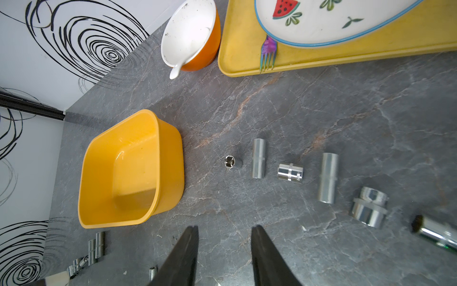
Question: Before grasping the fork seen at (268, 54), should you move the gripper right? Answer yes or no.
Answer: yes

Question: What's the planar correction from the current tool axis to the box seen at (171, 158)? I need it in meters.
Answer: left: 0.083 / down: 0.042

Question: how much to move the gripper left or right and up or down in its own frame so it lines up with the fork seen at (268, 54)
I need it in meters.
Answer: right: 0.062 / up: 0.090

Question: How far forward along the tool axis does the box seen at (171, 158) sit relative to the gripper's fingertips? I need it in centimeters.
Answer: 14.7

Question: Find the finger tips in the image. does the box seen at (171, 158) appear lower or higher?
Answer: higher

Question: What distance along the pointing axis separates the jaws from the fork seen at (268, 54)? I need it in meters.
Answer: 0.198

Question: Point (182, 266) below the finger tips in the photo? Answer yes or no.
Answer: yes

